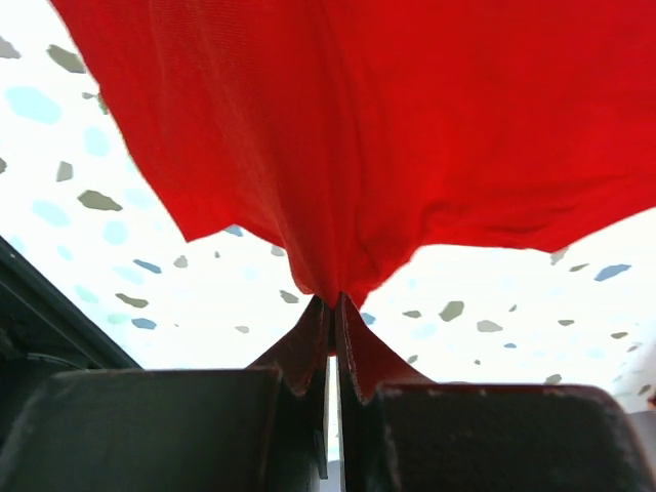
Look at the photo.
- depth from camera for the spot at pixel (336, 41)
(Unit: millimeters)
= 148
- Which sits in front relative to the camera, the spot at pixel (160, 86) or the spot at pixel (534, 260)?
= spot at pixel (160, 86)
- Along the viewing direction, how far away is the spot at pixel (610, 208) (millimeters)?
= 211
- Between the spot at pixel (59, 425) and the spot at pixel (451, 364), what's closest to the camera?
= spot at pixel (59, 425)
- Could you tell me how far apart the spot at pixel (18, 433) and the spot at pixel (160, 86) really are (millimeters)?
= 157
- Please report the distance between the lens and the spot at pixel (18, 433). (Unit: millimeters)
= 31
